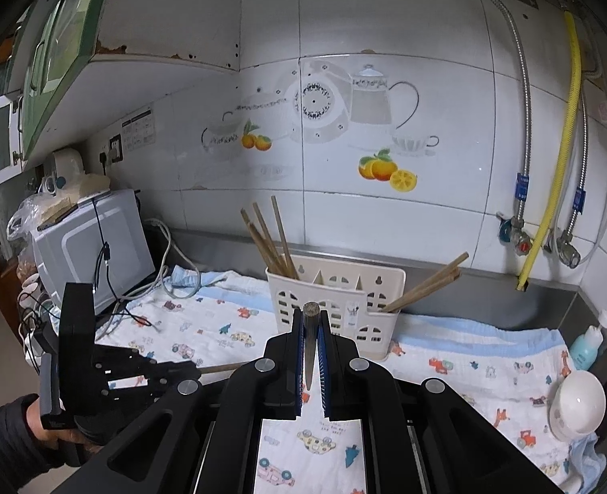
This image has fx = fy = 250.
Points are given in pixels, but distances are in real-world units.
Straight-line distance, the spot at [339, 221] to the spot at [245, 144]? approx. 23.4 centimeters
What's the as-the-crow-flies distance from the spot at [233, 193] to the spot at [255, 111]? approx. 17.8 centimeters
So how far away from us is the spot at [254, 365] in this picture? approx. 7.6 centimeters
The spot at [255, 111] nearer to the lens than the spot at [121, 133]? yes
Depth of the spot at [245, 144] from the viewer? approx. 44.3 centimeters
Depth of the spot at [413, 311] from the viewer? approx. 43.7 centimeters
Work out how far the spot at [339, 221] is from the camera's viewpoint. approx. 44.6 centimeters
How far into the scene is the spot at [233, 193], counting from the camera? approx. 50.1 centimeters
